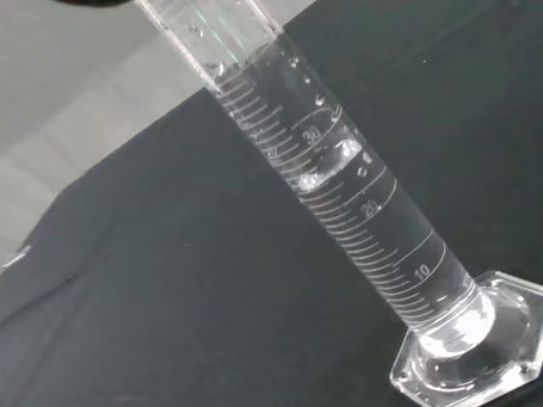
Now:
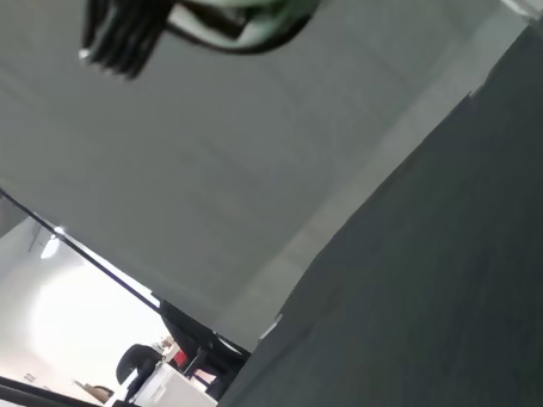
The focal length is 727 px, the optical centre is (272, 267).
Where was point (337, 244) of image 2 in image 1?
[92, 186]
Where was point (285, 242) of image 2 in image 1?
[13, 145]
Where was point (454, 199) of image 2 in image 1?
[220, 197]
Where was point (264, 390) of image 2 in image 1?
[25, 333]
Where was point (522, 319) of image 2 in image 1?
[279, 340]
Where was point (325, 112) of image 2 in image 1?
[71, 20]
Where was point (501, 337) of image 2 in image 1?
[264, 350]
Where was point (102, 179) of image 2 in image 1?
out of view
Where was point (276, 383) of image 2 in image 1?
[40, 329]
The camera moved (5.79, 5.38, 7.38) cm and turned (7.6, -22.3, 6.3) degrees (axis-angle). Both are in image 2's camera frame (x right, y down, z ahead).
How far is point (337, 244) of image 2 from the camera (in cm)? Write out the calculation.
Match in image 1: (92, 186)
Lens distortion: small
Corrected for the turn = (92, 186) rotated by (-7.6, 22.3, -6.3) degrees = (377, 289)
Disparity in y = 289 − 244 = 45 px
Pixels from centre = 289 − 267 = 22 px
Depth = (focal length × move down − pixels from centre × move ahead) / disparity = (727 × 5.38 − 22 × 7.38) / 45 = (3911.26 − 162.36) / 45 = 3748.9 / 45 = 83.3 cm
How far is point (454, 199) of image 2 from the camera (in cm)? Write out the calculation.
Match in image 1: (220, 197)
Lens distortion: small
Corrected for the turn = (220, 197) rotated by (-7.6, 22.3, -6.3) degrees = (508, 284)
Disparity in y = 284 − 199 = 85 px
Pixels from centre = 284 − 267 = 17 px
Depth = (focal length × move down − pixels from centre × move ahead) / disparity = (727 × 5.38 − 17 × 7.38) / 85 = (3911.26 − 125.46) / 85 = 3785.8 / 85 = 44.5 cm
